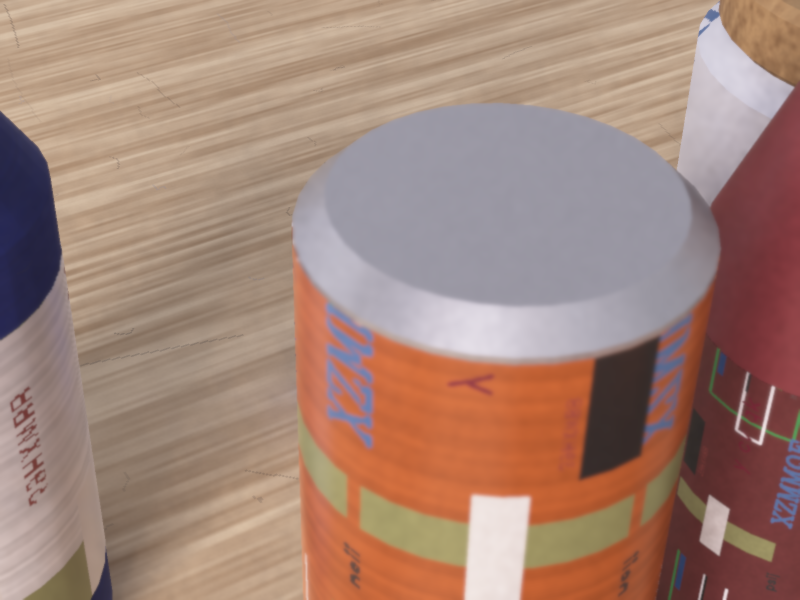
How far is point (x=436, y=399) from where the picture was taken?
167 millimeters

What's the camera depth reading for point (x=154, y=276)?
389 millimeters

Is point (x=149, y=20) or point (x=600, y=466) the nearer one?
point (x=600, y=466)

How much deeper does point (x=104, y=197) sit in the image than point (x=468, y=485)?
245 millimeters

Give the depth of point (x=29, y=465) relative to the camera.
247 millimeters

